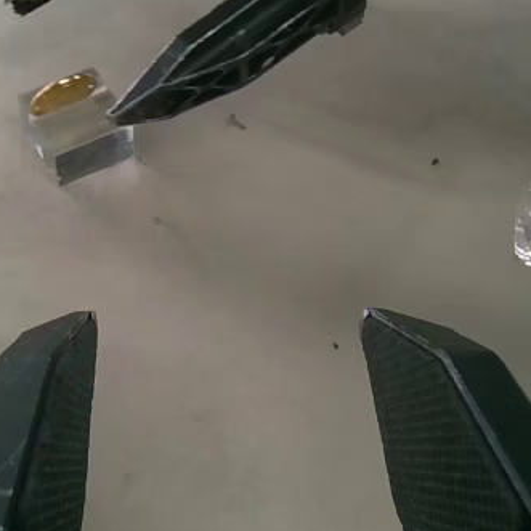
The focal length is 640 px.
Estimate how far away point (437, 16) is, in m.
0.270
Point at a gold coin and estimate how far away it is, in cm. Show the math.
Location: (72, 89)
Endpoints: (31, 105), (95, 80)
Size in the image = √((95 - 31)² + (105 - 80)²) = 69 px
Physical size ≈ 2.4 cm
Depth = focal length · physical size / size in the image = 640 · 2.4 / 69 = 22.3 cm
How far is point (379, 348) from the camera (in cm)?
10.1
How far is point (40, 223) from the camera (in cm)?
21.6
